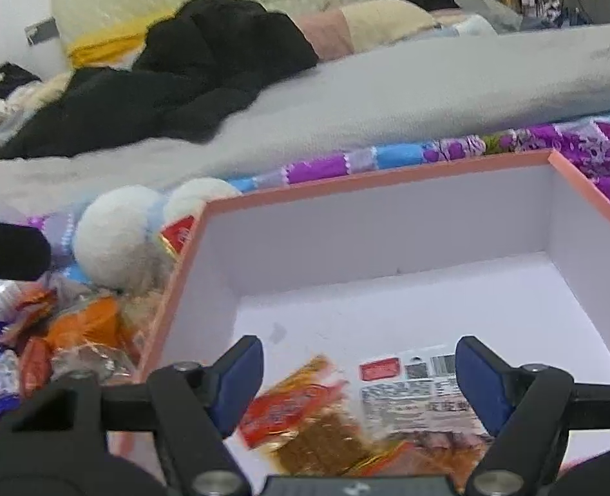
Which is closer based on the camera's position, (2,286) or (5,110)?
(2,286)

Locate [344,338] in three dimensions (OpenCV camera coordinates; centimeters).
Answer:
(3.4, 8.1, 42.4)

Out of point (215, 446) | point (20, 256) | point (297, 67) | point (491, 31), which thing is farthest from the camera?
point (491, 31)

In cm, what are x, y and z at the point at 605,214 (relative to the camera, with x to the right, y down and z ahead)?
(23.0, -2.5, 31.5)

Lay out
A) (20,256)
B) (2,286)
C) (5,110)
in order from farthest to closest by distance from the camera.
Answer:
(5,110) → (2,286) → (20,256)

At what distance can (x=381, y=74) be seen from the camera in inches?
32.60

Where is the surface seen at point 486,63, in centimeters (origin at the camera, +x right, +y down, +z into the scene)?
(32.4, -33.7, 78.3)

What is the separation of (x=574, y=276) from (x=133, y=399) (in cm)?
41.3

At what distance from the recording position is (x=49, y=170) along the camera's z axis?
0.751m

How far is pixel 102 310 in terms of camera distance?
44.5 centimetres

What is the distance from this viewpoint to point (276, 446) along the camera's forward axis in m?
0.332

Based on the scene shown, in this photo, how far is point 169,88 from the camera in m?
0.830

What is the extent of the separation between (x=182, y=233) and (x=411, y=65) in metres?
0.591

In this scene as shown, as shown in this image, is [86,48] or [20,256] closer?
[20,256]

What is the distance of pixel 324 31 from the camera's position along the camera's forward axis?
1.104 metres

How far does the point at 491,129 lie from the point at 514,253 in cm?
28.8

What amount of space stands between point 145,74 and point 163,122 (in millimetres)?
116

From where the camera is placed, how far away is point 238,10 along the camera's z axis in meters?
0.916

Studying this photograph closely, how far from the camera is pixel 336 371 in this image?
391 mm

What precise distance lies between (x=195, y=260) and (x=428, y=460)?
9.41 inches

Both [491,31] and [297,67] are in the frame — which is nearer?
[297,67]

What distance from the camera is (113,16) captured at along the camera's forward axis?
1682mm

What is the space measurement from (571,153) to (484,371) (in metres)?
0.559
